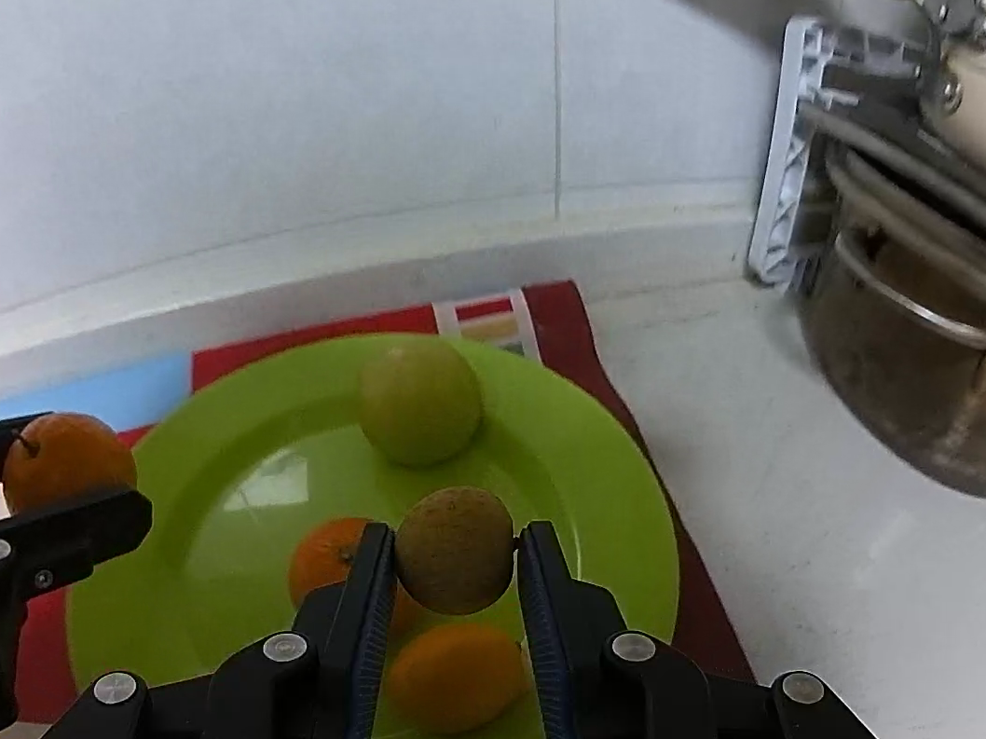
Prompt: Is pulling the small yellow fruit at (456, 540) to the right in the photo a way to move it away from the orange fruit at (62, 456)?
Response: yes

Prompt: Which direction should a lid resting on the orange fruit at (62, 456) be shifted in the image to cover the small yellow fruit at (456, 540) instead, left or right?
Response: right

